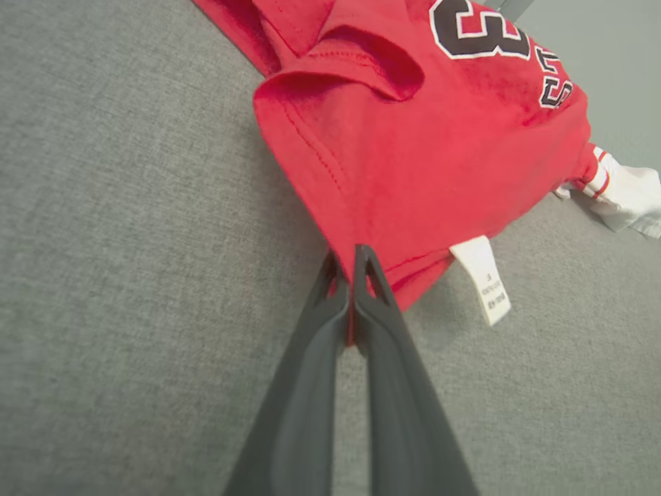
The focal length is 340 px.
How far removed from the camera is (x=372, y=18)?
148 millimetres

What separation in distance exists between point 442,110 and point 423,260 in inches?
3.49

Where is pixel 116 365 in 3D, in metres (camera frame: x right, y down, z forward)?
(-0.056, 0.030, 0.088)

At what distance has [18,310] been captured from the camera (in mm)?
83

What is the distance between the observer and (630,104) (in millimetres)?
719

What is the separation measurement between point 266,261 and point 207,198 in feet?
0.098

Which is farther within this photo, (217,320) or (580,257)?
(580,257)

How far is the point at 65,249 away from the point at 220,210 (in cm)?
4.5

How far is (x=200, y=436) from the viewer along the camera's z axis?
0.298 feet

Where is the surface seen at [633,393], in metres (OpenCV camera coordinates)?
(0.180, 0.087, 0.190)

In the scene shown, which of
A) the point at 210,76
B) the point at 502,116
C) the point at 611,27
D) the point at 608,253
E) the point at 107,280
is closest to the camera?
the point at 107,280

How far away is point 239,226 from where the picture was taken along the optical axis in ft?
0.388

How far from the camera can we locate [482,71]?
209 millimetres

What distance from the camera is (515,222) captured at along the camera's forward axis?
20.2 centimetres

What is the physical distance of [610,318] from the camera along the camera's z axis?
209 millimetres

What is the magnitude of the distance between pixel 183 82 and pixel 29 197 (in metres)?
0.071

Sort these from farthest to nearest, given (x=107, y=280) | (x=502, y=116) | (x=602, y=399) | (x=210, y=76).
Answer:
(x=502, y=116)
(x=602, y=399)
(x=210, y=76)
(x=107, y=280)

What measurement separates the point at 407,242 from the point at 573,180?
20.6 cm

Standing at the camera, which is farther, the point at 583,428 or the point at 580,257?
the point at 580,257

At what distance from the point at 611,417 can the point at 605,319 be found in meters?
0.061

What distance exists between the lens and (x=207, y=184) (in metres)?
0.119

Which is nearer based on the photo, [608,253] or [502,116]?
[502,116]

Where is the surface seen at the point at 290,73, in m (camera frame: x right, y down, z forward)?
(-0.016, -0.069, 0.130)
